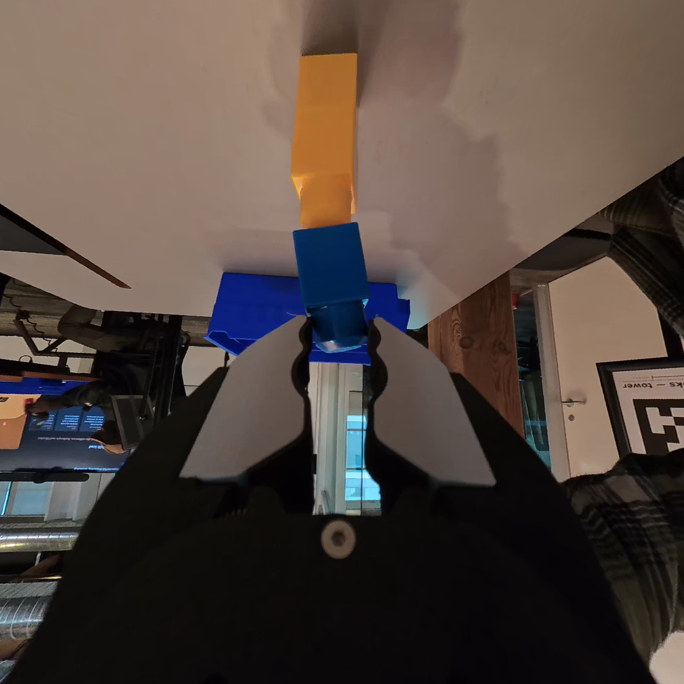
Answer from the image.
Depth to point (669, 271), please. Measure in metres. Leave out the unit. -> 0.32
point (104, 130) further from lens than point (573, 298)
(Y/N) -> N
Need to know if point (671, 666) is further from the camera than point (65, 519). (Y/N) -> N
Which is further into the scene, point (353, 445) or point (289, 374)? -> point (353, 445)
